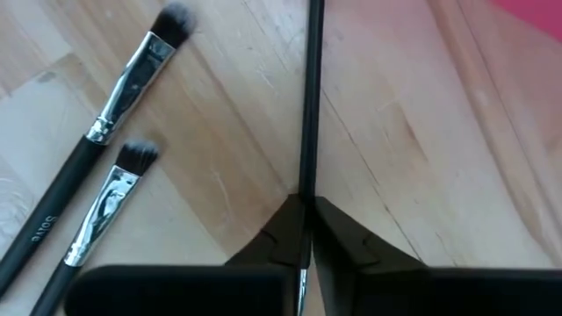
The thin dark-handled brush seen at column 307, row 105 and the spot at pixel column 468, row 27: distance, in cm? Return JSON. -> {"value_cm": 7.0}
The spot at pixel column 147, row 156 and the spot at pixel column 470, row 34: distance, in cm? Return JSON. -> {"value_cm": 13.4}
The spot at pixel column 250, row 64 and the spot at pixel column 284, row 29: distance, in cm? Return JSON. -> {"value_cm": 1.8}
